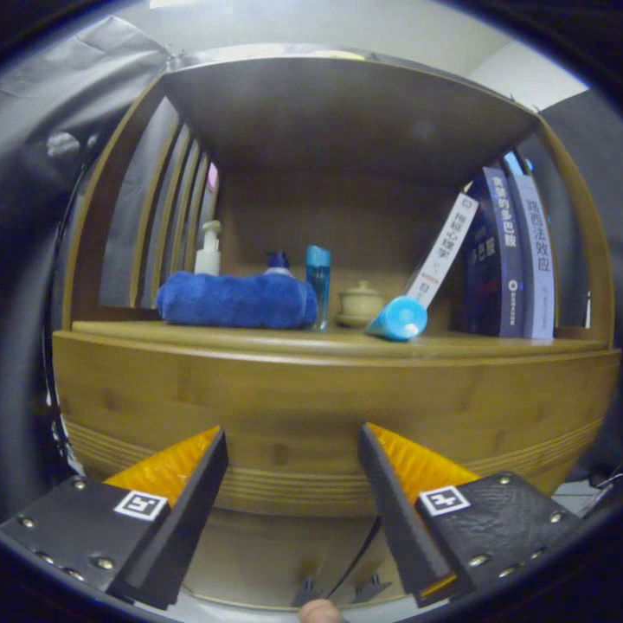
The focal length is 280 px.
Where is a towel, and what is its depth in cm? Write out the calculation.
Pixel: (236, 300)
Edges: (156, 298), (316, 301)
Size in pixels = sqrt((316 - 156)^2 + (301 - 298)^2) = 160 px
Actual size ≈ 17.0 cm
Distance = focal length * actual size / size in pixels = 280 * 17.0 / 160 = 29.8 cm
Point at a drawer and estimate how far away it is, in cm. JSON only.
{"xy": [331, 407], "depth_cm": 15.5}
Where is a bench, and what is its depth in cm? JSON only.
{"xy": [513, 346], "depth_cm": 16.8}
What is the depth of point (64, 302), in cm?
17.9
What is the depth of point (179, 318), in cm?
26.1
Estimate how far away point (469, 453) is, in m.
0.152
